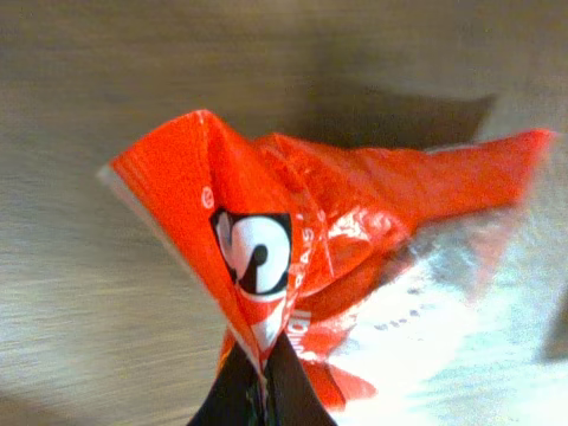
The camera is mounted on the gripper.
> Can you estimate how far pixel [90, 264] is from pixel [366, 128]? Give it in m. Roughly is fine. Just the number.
0.11
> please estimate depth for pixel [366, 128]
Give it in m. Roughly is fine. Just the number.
0.14
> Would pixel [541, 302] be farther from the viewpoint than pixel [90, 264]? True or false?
true
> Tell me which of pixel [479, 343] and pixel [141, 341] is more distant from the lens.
pixel [479, 343]
